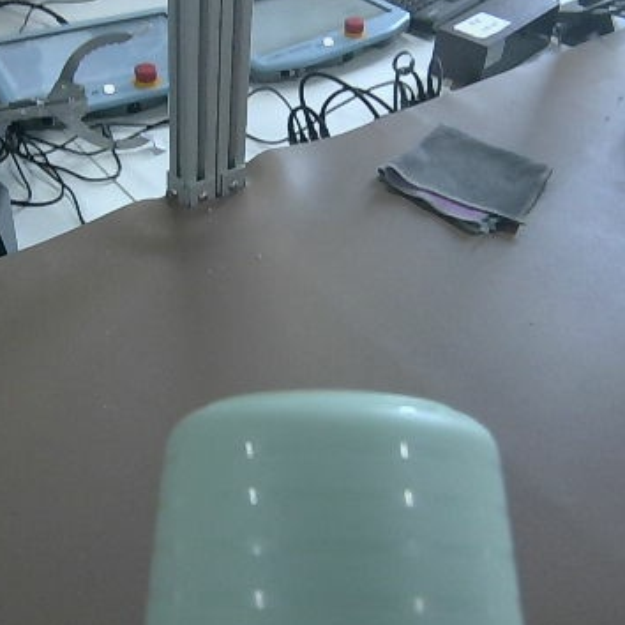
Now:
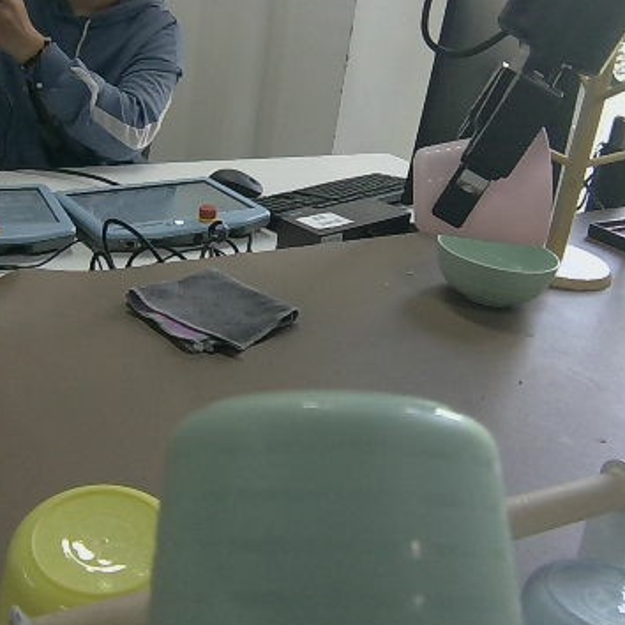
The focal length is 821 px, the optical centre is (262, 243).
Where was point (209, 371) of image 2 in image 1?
[502, 254]
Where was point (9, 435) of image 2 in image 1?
[373, 361]
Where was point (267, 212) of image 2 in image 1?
[406, 15]
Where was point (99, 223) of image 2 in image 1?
hidden
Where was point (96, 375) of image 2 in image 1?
[406, 276]
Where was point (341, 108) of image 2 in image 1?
out of view
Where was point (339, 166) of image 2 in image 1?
out of view
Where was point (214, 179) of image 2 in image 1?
out of view
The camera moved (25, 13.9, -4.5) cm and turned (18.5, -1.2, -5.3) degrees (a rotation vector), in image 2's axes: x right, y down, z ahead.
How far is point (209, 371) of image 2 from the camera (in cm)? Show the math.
Match in image 1: (502, 254)
Lens distortion: small
With the camera's turn undone = (502, 254) rotated by (-18.5, 1.2, 5.3) degrees = (522, 556)
Shift in x = 522 - 209 = 313 px
Pixels from centre = 522 - 262 = 260 px
Depth = (focal length · move right - pixels from centre · move ahead) / shift = (821 · 25 - 260 · (-4.5)) / 313 = (20525 - (-1170)) / 313 = 21695 / 313 = 69.3 cm
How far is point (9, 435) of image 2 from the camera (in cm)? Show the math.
Match in image 1: (373, 361)
Lens distortion: small
With the camera's turn undone = (373, 361) rotated by (-18.5, 1.2, 5.3) degrees = (378, 668)
Shift in x = 378 - 9 = 369 px
Pixels from centre = 378 - 262 = 116 px
Depth = (focal length · move right - pixels from centre · move ahead) / shift = (821 · 25 - 116 · (-4.5)) / 369 = (20525 - (-522)) / 369 = 21047 / 369 = 57.0 cm
